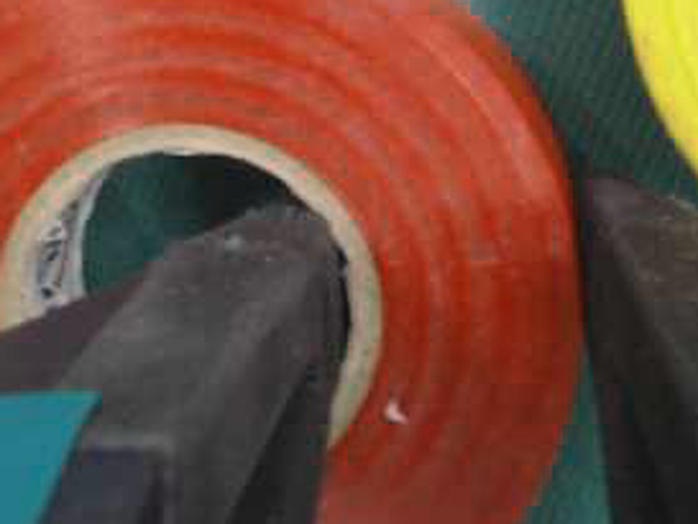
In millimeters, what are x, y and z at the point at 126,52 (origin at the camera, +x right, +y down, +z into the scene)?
(-19, -18, 142)

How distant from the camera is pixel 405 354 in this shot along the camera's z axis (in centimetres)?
14.8

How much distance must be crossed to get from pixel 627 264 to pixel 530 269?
0.044ft

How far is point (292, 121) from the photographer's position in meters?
0.142

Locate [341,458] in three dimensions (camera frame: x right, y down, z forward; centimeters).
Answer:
(-0.1, 1.8, 15.1)

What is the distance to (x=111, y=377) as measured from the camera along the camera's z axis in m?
0.108

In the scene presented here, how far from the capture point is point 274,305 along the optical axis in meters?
0.126

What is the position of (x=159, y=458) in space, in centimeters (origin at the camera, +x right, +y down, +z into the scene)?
(-1.1, 1.1, 9.5)

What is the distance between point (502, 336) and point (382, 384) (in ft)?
0.039

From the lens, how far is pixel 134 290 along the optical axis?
12.7 centimetres

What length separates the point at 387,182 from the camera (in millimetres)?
143

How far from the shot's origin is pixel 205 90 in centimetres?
14.2

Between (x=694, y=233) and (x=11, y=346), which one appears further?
(x=694, y=233)

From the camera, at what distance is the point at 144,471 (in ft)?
0.310

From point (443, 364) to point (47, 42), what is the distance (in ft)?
0.149

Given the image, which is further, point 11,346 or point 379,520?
point 379,520

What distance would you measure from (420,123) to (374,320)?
0.019m

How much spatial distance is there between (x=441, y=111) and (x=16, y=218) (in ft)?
0.129

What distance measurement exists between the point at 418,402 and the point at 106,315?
38 millimetres

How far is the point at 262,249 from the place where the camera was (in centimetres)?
13.6
